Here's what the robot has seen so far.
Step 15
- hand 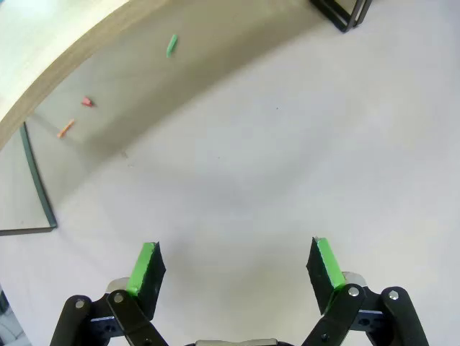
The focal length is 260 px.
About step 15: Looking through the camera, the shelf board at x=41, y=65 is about 9.3 centimetres away.
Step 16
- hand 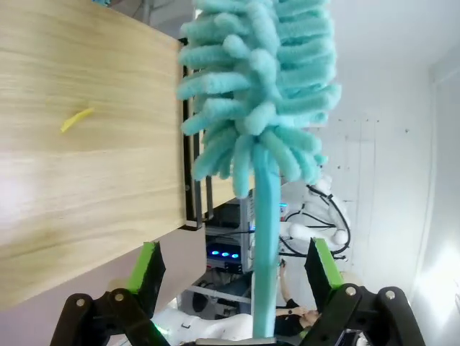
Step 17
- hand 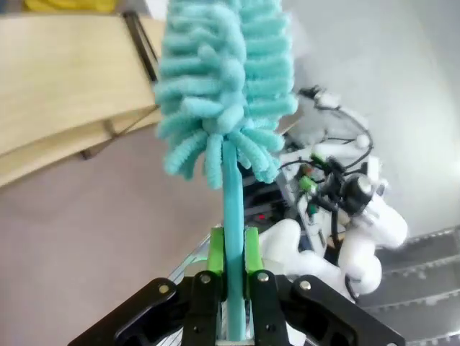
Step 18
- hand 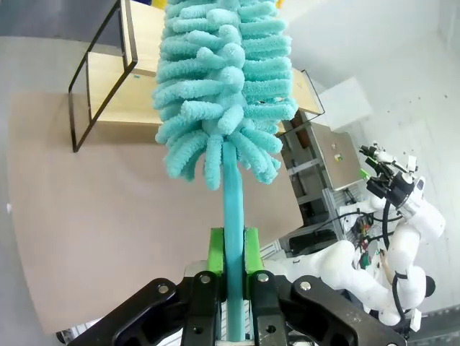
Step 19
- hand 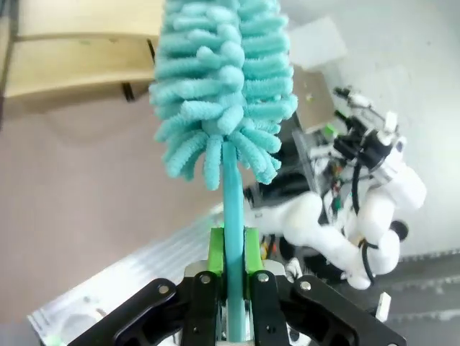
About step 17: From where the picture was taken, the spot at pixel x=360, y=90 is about 287.3 centimetres away.
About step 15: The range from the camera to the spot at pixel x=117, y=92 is 25.9 centimetres.
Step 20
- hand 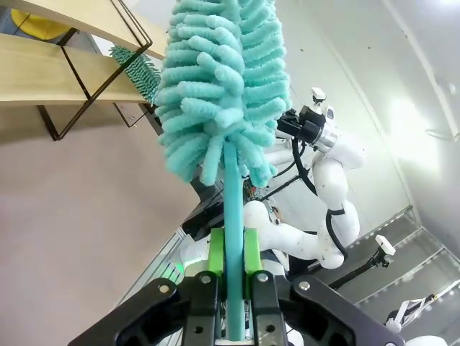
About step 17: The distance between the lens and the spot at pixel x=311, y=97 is 206.9 centimetres.
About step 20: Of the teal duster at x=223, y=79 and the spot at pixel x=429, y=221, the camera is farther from the spot at pixel x=429, y=221.
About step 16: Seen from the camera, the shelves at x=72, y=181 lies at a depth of 15.0 centimetres.
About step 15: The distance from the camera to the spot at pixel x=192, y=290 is 23.0 centimetres.
